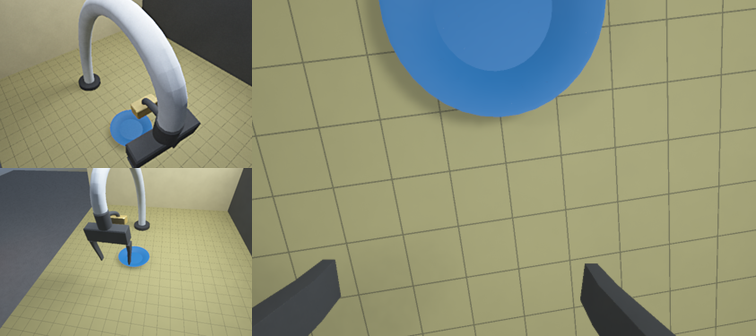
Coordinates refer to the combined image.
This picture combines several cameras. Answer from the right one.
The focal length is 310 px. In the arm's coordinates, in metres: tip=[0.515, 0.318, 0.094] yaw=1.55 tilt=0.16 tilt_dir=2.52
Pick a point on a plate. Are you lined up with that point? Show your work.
Plate: at (493, 47)
Going straight down, the gripper lands at: (458, 222)
Offset right in the picture ~ 0.023 m
Offset up in the picture ~ 0.121 m
Picture right, in the arm's axes = (cos(yaw), sin(yaw)) = (cos(1.55), sin(1.55)) = (0.021, 1.000)
Picture up, in the arm's axes = (-sin(yaw), cos(yaw)) = (-1.000, 0.021)
Move = offset right * picture right + offset up * picture up = 0.023 * (0.021, 1.000) + 0.121 * (-1.000, 0.021) = (-0.121, 0.026) m
Target = tip + move = (0.515, 0.318) + (-0.121, 0.026) = (0.394, 0.344) m
Length of the move = sqrt((-0.121)**2 + 0.026**2) = 0.124 m
Lined up (within 0.02 m)? 0.124 >= 0.02, so no
